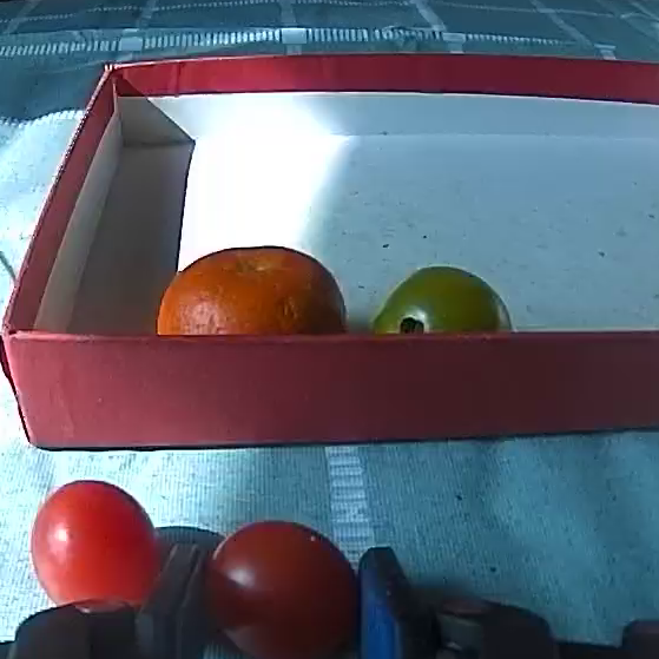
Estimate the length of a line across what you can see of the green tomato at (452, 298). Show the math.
Actual span ≈ 2.8 cm
Opposite edges: (385, 299), (500, 298)
Span in pixels = √((500 − 385)² + (299 − 298)²) = 115 px
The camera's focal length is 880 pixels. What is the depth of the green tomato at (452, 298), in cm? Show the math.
Depth = focal length × actual span ÷ span in pixels = 880 × 2.8 ÷ 115 = 21.4 cm
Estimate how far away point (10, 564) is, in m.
0.178
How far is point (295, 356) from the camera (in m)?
0.190
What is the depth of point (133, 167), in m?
0.332
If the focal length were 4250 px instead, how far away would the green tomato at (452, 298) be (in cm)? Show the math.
Depth = focal length × actual span ÷ span in pixels = 4250 × 2.8 ÷ 115 = 103.5 cm
